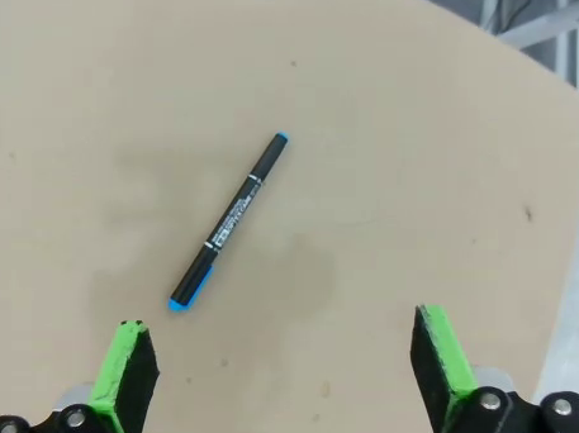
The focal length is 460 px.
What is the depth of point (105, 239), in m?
0.281
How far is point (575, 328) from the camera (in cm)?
118.7
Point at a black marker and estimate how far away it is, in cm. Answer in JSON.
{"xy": [189, 288], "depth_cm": 27.9}
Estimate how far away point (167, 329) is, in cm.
28.0
